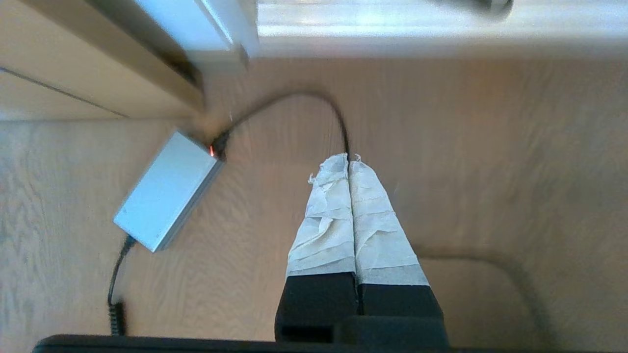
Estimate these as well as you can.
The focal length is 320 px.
**How long is the power brick in reality?**
21.6cm

**I'd like to know the width of the power brick.**
11.0cm

**please estimate depth for the power brick**
59.2cm

